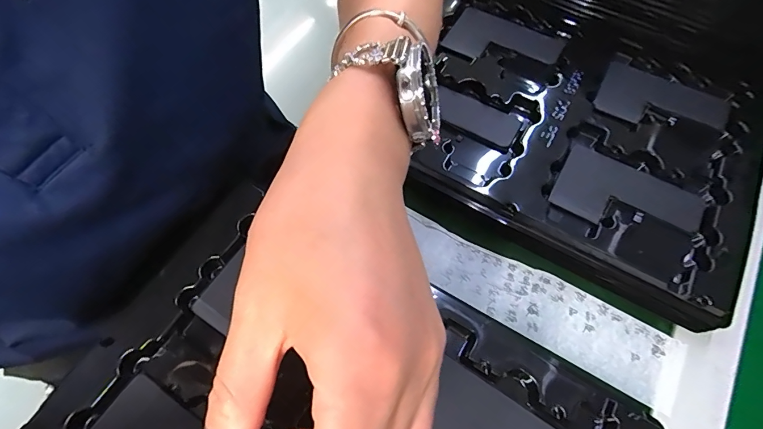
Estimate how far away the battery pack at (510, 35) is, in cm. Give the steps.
Edge pixels: (452, 25), (555, 62)
Actual size ~ 9.7 cm
Size in the image = sqrt((555 - 452)**2 + (62 - 25)**2) = 109 px
Focal length ~ 400 px
Depth = focal length * actual size / size in the image = 400 * 9.7 / 109 = 35.6 cm
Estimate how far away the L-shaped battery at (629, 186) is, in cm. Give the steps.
Edge pixels: (560, 171), (697, 231)
Actual size ~ 10.6 cm
Size in the image = sqrt((697 - 560)**2 + (231 - 171)**2) = 150 px
Depth = focal length * actual size / size in the image = 400 * 10.6 / 150 = 28.3 cm
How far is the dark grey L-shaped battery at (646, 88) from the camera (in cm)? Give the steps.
Edge pixels: (601, 84), (724, 127)
Actual size ~ 10.5 cm
Size in the image = sqrt((724 - 601)**2 + (127 - 84)**2) = 130 px
Depth = focal length * actual size / size in the image = 400 * 10.5 / 130 = 32.3 cm
